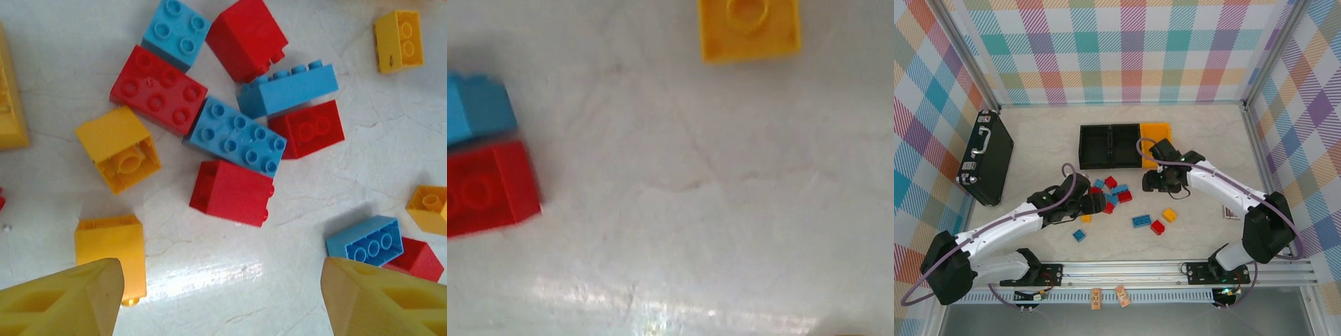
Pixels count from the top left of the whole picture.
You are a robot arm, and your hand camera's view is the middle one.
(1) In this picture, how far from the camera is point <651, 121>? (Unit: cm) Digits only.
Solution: 18.8
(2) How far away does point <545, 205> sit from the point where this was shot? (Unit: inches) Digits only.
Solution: 8.0
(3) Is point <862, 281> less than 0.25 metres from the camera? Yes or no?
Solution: Yes.
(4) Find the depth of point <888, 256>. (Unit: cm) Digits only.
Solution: 17.6
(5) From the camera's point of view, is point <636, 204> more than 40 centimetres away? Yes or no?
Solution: No.
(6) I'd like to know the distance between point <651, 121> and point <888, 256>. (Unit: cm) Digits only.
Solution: 10.4
